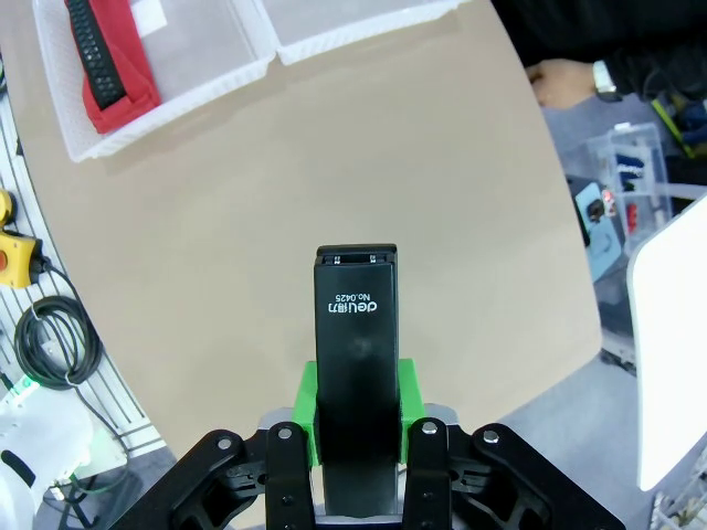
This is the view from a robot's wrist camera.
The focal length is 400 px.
what is distance between the black stapler at pixel 356,366 and the point at 632,163
In cm, please. Reply in plain English. Answer: I get 178.9 cm.
distance from camera to the black stapler at pixel 356,366? In cm, please. Reply in plain English. Answer: It's about 12.4 cm away.
The point at 35,380 or the point at 632,163, farther from camera? Reply in plain English. Answer: The point at 632,163 is more distant.
does the point at 632,131 sit further than 50 cm away from the lens Answer: Yes.
What's the distance between the point at 164,131 and the point at 632,131? In cm, please. Reply in plain English. Answer: They're about 172.5 cm apart.
Hey, which is nearer the camera, the point at 90,31 or the point at 164,131? Reply in plain English. Answer: The closer one is the point at 90,31.
How far does the point at 35,380 sit from the point at 181,89? In cm, please. Reply in plain English. Answer: Approximately 49.4 cm.
Of the two, the point at 181,89 and the point at 21,402, which one is farther back? Reply in plain English. Answer: I'd go with the point at 21,402.
